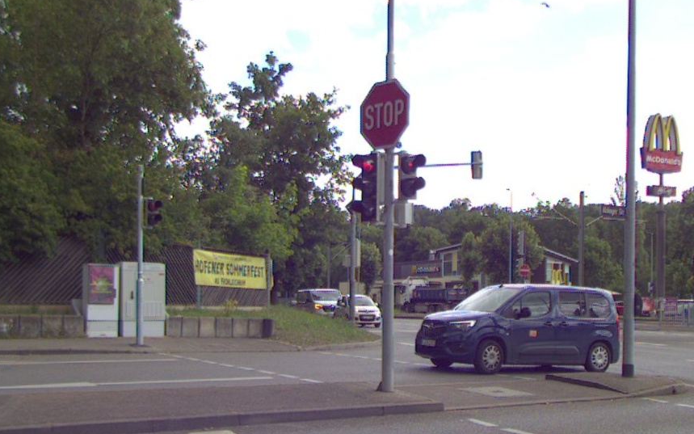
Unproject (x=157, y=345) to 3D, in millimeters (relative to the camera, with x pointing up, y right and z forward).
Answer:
(-2787, -4293, 17763)

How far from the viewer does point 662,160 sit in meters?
62.2

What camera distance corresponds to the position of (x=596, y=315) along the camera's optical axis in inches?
645

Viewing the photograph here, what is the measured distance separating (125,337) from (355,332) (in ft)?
25.1

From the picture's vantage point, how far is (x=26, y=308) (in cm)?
1878

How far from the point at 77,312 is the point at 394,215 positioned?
10.8m

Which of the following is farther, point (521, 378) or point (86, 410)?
point (521, 378)

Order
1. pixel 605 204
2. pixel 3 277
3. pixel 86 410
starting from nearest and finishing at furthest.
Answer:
1. pixel 86 410
2. pixel 605 204
3. pixel 3 277

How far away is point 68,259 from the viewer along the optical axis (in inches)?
793

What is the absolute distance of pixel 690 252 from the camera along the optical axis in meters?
58.0

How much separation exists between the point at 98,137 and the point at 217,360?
10.2 meters

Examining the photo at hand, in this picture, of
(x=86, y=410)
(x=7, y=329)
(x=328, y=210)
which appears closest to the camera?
(x=86, y=410)

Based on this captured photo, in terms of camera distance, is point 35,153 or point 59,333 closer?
point 59,333

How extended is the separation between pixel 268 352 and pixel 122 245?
566cm

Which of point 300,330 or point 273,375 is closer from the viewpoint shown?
point 273,375

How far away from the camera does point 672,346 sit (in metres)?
21.7

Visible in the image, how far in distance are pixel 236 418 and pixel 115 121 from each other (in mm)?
18520

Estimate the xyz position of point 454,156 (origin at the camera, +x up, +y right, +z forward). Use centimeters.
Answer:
(211, 398, 2973)

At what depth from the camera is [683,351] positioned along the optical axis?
65.6 ft

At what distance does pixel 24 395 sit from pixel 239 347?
371 inches

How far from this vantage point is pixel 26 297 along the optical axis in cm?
1937

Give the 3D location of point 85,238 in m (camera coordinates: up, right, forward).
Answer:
(-0.53, -6.68, 20.37)

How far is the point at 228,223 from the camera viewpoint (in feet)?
86.7
